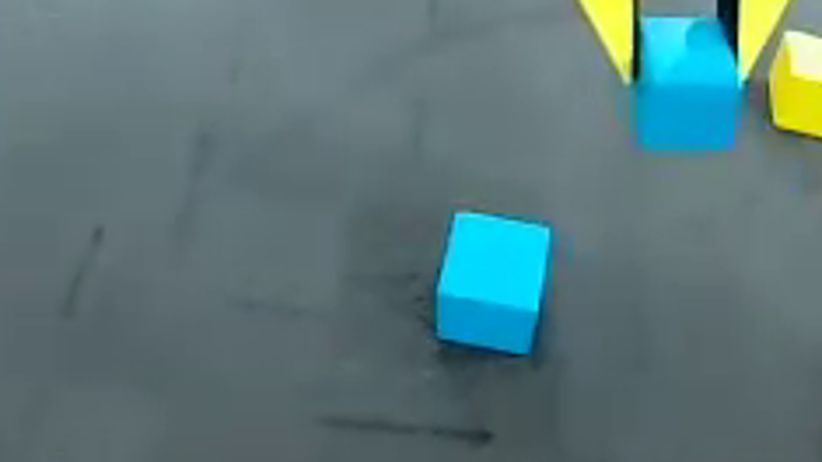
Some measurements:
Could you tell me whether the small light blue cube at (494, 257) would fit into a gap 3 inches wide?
yes

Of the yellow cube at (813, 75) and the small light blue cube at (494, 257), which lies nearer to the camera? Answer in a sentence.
Between the yellow cube at (813, 75) and the small light blue cube at (494, 257), the lens is nearest to the small light blue cube.

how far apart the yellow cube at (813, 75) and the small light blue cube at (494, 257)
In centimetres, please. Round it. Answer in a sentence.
Going straight from the yellow cube at (813, 75) to the small light blue cube at (494, 257) covers 16 centimetres.

